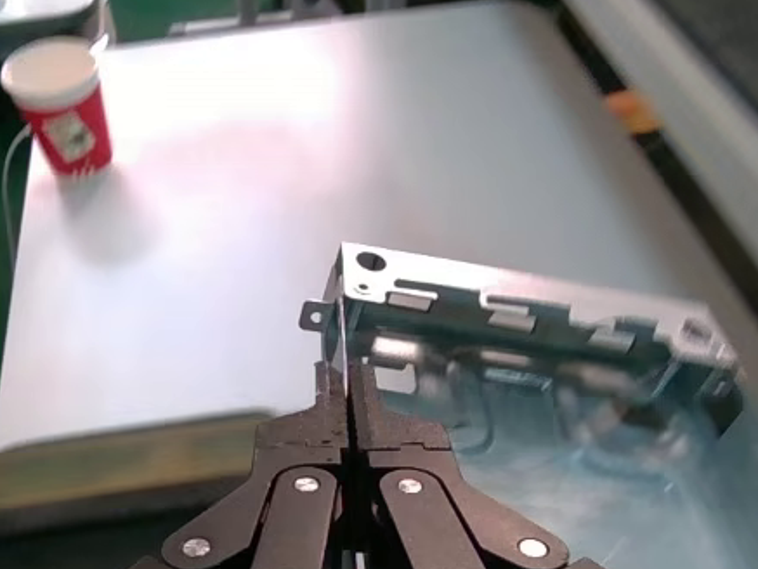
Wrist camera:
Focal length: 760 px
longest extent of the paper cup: 118 mm.
